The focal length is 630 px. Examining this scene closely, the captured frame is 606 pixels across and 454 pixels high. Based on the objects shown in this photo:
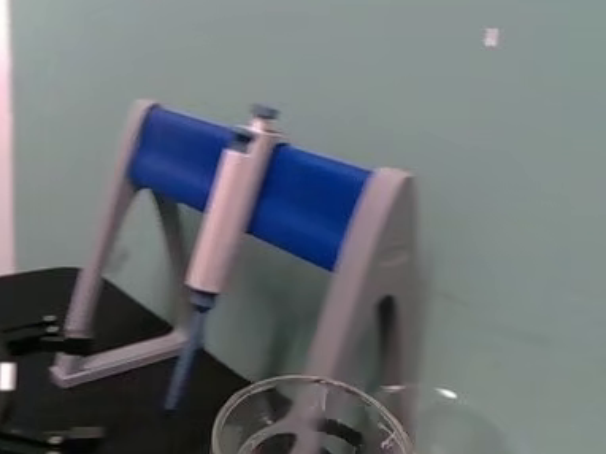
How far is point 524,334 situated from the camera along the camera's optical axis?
1.412 ft

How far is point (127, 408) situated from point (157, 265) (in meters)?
0.225

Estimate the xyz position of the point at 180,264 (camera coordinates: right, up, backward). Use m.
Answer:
(-0.128, -0.039, -0.644)

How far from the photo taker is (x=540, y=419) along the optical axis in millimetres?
428

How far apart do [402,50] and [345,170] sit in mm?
124

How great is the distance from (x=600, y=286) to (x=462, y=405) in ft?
0.406

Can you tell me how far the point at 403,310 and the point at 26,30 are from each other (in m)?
0.795

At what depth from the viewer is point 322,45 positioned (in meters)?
0.529

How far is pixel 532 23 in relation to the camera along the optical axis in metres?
0.404

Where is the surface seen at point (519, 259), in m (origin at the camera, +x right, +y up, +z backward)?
(0.146, -0.022, -0.428)

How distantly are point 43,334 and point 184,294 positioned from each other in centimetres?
26.5

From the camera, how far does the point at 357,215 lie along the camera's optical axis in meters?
0.386

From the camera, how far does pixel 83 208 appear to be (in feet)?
2.881

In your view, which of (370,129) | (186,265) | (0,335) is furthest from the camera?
(186,265)

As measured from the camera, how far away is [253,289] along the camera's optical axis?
63.0 centimetres

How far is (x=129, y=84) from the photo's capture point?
2.463 feet

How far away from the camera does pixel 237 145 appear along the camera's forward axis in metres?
0.429

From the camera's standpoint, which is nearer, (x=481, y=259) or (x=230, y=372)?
(x=481, y=259)

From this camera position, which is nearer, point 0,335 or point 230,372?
point 0,335

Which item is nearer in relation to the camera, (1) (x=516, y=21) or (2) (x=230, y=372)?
(1) (x=516, y=21)

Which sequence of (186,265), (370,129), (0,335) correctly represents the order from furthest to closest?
(186,265), (370,129), (0,335)

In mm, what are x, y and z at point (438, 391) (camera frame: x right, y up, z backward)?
(97, -118, -449)

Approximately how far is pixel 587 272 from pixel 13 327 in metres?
0.367
